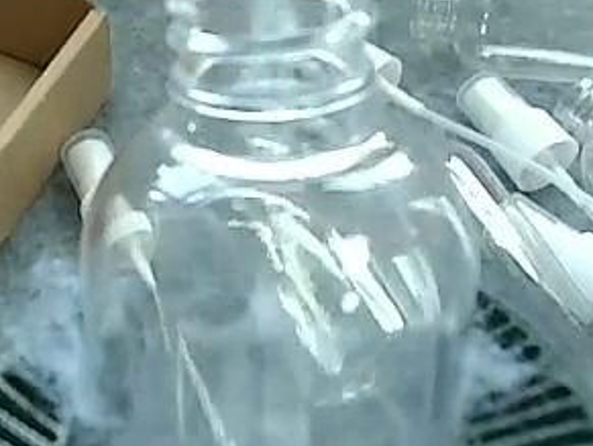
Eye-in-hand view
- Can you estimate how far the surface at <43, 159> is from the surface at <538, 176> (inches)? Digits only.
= 6.5
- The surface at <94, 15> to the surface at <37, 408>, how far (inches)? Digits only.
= 8.2
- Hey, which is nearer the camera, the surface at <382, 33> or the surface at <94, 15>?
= surface at <94, 15>
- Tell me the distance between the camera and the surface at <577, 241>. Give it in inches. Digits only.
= 11.4
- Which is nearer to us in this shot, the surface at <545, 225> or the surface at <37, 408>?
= surface at <37, 408>
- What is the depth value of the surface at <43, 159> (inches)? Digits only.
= 11.5
